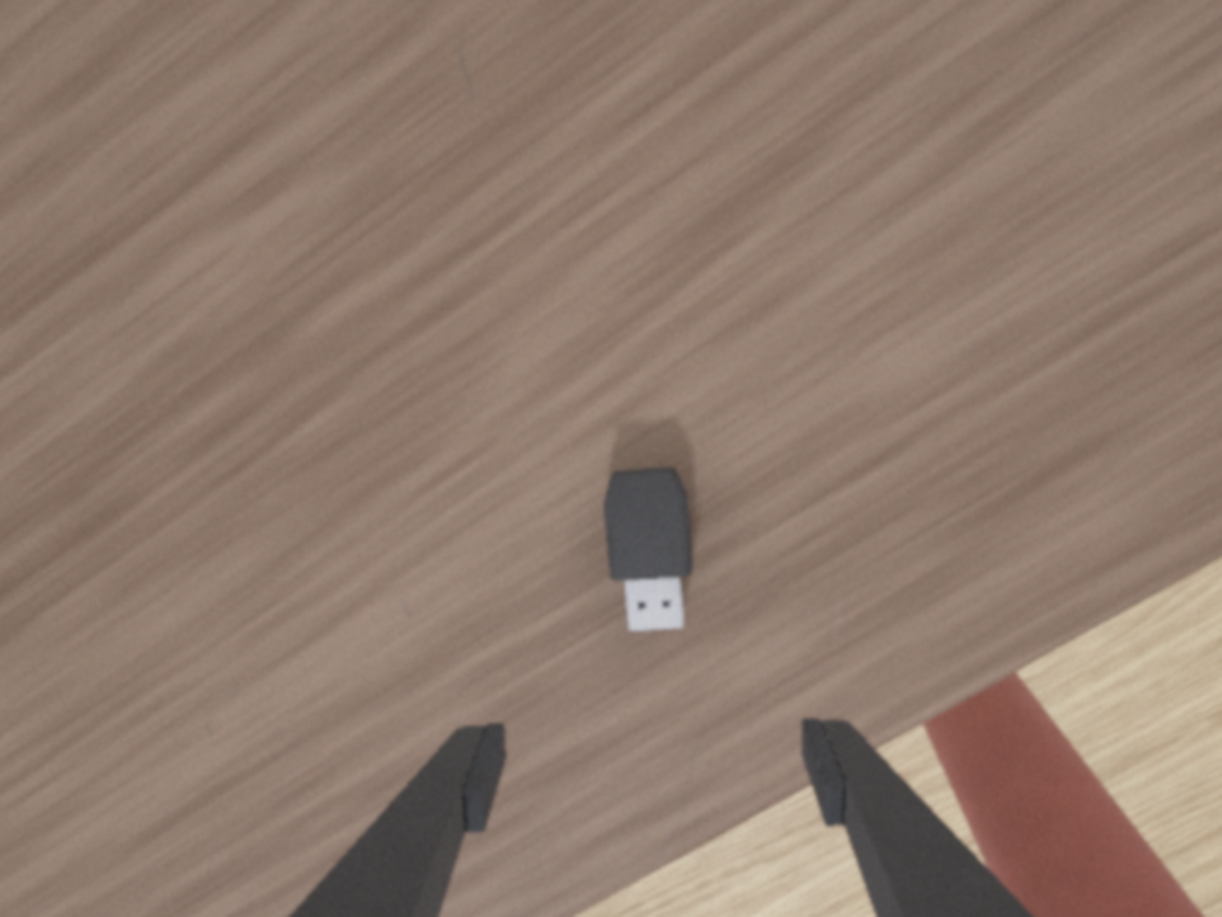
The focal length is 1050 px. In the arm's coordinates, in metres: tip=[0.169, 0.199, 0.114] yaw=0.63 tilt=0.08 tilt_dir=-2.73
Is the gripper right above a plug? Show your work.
Plug: at (648, 544)
Spot straight below the gripper: (685, 557)
Offset right in the picture ≈ -0.008 m
Offset up in the picture ≈ 0.003 m
Picture right, in the arm's axes = (cos(yaw), sin(yaw)) = (cos(0.63), sin(0.63)) = (0.808, 0.589)
Picture up, in the arm's axes = (-sin(yaw), cos(yaw)) = (-0.589, 0.808)
Move = offset right * picture right + offset up * picture up = -0.008 * (0.808, 0.589) + 0.003 * (-0.589, 0.808) = (-0.008, -0.002) m
Goal = tip + move = (0.169, 0.199) + (-0.008, -0.002) = (0.161, 0.197) m
Distance to move = sqrt((-0.008)^2 + (-0.002)^2) = 0.008 m
Lined up (within 0.02 m)? 0.008 < 0.02, so yes
